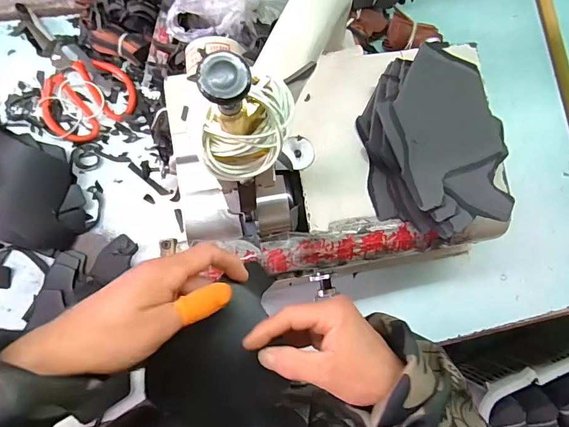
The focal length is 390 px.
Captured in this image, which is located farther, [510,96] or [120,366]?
[510,96]

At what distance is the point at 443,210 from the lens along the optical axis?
36.2cm

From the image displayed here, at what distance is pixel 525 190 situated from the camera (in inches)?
21.45

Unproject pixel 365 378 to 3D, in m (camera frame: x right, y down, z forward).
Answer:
(0.060, 0.119, 0.277)

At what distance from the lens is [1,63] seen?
1.790ft

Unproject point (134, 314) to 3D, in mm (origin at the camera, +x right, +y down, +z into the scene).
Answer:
(-97, 65, 264)

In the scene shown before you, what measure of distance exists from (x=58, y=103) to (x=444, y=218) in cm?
50.1

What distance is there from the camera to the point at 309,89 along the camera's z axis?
1.321 ft

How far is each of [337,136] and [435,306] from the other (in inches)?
11.50

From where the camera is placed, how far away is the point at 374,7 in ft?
1.802

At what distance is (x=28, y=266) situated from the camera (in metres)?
0.515

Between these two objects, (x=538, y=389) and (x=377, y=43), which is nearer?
(x=377, y=43)

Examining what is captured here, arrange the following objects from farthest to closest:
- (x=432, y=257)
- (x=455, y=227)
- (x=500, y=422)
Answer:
(x=500, y=422)
(x=432, y=257)
(x=455, y=227)

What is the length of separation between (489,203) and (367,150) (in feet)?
0.420

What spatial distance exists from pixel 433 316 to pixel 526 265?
15.7 cm

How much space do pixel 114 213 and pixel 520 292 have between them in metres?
0.570

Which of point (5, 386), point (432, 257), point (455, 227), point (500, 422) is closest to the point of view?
point (5, 386)

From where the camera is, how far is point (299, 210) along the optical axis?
39.4cm

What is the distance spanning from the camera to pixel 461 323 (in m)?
0.524

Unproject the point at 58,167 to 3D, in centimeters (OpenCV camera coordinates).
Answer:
(-27.6, -5.7, 51.0)

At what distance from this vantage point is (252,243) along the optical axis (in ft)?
1.268

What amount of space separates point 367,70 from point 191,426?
386 millimetres

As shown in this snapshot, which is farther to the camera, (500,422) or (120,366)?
(500,422)
